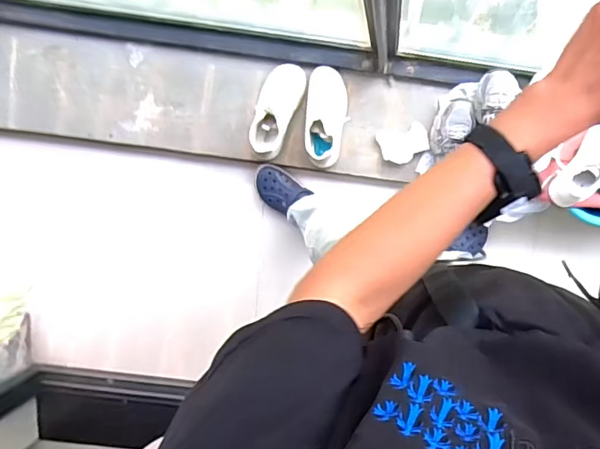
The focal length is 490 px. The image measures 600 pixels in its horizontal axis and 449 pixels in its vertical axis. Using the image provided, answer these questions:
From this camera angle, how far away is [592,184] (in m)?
1.089

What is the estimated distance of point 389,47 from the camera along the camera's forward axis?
122.1cm

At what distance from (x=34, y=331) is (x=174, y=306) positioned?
425mm

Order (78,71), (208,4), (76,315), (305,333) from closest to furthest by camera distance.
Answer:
(305,333) → (208,4) → (78,71) → (76,315)

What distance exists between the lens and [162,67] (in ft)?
4.810

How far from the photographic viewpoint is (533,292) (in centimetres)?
42.1

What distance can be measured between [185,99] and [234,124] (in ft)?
0.535

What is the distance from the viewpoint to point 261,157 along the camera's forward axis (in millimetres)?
1380

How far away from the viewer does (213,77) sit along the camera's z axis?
1.458 m

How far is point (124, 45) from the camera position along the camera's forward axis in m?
1.458

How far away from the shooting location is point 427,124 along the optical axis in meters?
1.329

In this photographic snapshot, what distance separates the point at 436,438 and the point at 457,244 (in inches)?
47.13

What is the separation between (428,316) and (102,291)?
1.450 m

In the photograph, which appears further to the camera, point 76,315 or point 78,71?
point 76,315

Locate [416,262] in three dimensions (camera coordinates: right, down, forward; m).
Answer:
(0.097, 0.031, 0.390)

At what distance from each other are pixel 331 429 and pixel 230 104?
4.268 feet

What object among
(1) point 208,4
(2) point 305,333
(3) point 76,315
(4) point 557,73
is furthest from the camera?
(3) point 76,315

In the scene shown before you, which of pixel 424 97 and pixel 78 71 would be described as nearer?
pixel 424 97

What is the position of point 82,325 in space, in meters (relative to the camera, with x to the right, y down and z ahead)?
(-0.670, 0.335, 1.732)

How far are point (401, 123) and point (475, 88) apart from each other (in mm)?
214

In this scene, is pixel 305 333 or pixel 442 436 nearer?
pixel 442 436

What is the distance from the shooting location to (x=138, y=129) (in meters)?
1.498

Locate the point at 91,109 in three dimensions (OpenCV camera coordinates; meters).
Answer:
(-0.552, -0.310, 1.561)
